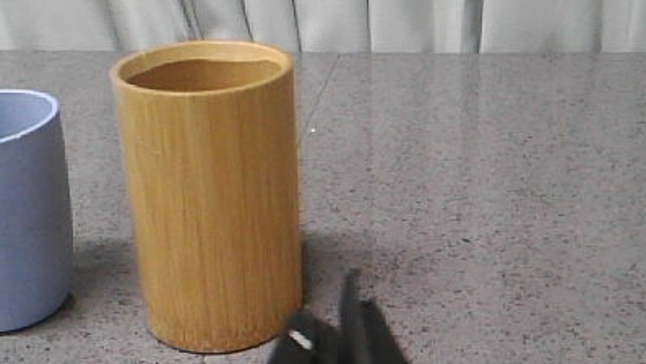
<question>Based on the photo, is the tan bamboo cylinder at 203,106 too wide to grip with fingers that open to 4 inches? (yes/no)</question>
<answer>No.</answer>
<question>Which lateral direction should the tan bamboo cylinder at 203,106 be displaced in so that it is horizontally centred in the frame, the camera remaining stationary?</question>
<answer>Right.</answer>
